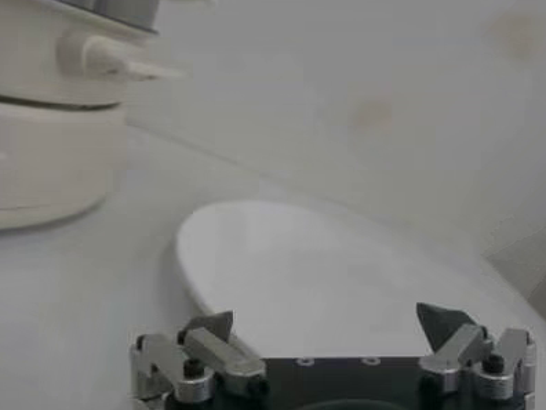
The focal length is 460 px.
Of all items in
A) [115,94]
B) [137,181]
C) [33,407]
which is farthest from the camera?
[137,181]

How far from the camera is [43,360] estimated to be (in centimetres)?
22.1

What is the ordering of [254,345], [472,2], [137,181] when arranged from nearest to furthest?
1. [254,345]
2. [137,181]
3. [472,2]

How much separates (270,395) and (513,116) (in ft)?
2.087

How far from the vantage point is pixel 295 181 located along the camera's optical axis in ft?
2.272

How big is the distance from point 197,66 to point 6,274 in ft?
1.492

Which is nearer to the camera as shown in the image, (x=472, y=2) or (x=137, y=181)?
(x=137, y=181)

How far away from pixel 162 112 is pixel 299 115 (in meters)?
0.202

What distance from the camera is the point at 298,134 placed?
674mm

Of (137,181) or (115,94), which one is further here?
(137,181)

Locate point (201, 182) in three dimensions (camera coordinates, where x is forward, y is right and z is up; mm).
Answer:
(556, -84, 26)

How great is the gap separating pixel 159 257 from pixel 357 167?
0.403 m

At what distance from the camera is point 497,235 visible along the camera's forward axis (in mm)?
692

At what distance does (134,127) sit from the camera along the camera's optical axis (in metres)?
0.686

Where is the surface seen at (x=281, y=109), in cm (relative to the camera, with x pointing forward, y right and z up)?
(66.5, 1.4, 13.8)

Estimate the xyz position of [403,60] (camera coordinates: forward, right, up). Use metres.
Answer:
(0.631, 0.184, 0.204)

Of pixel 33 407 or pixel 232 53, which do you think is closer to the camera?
pixel 33 407

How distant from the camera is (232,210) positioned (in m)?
0.420

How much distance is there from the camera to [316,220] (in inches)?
19.02

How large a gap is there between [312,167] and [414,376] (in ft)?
1.791

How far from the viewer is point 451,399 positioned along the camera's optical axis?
140mm

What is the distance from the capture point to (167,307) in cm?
29.5

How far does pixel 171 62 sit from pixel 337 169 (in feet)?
0.930
